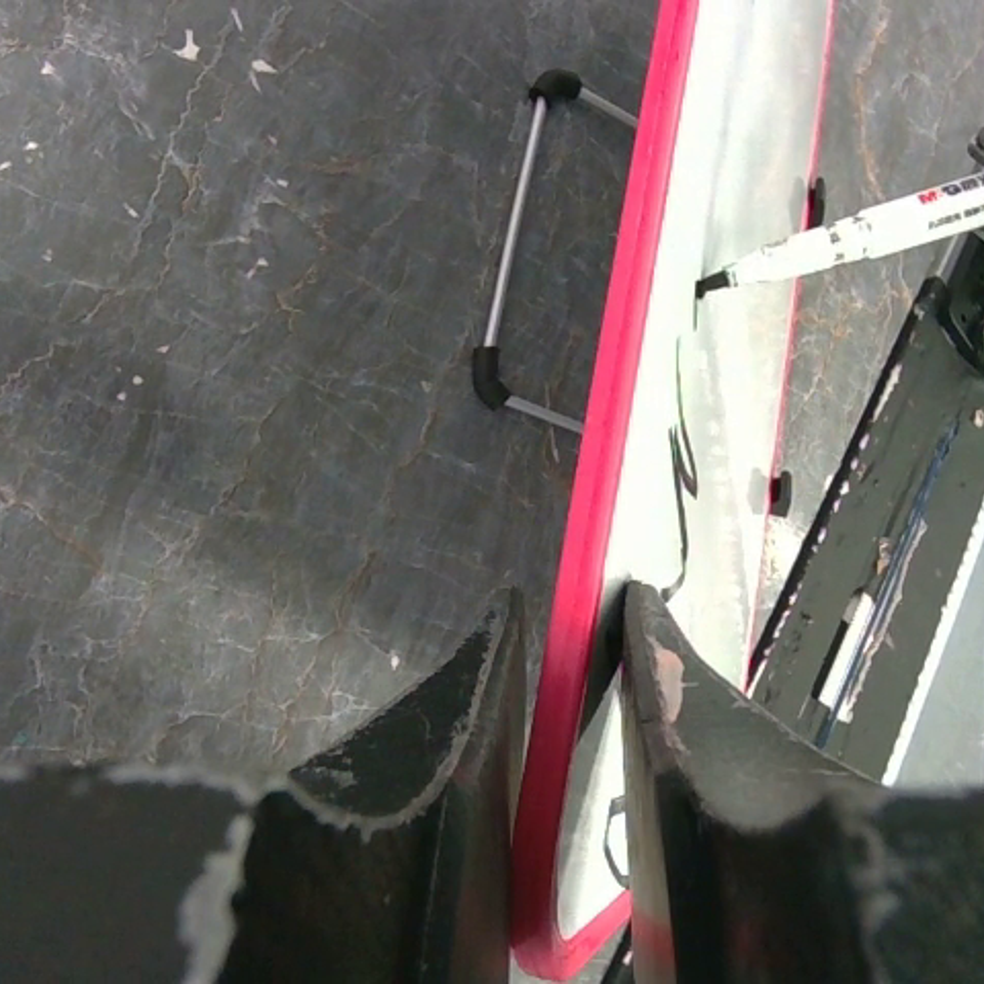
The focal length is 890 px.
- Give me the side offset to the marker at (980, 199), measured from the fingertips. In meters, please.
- right 0.080m
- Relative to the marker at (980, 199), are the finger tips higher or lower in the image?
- lower
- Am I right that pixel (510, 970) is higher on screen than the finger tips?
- no
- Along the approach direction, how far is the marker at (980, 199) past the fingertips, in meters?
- about 0.072m
